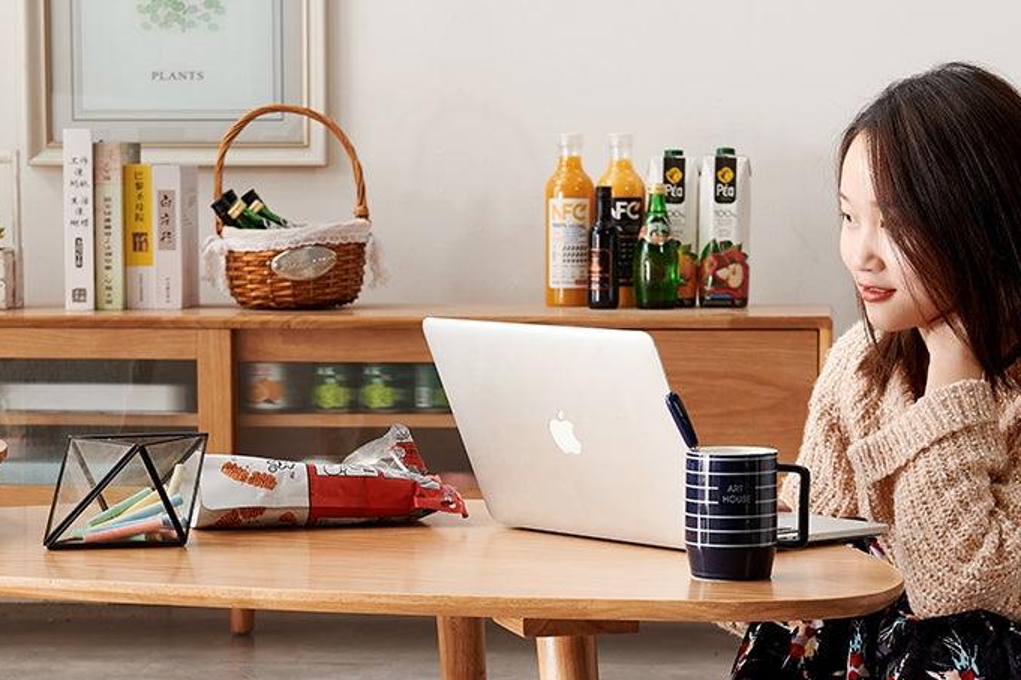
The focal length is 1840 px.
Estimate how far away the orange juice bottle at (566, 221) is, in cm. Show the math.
Edge pixels: (570, 135), (568, 307)
Physical span ≈ 31.5 cm
Apparent span = √((570 - 568)² + (307 - 135)²) = 172 px
Depth = focal length × physical span / apparent span = 1840 × 31.5 / 172 = 337.0 cm
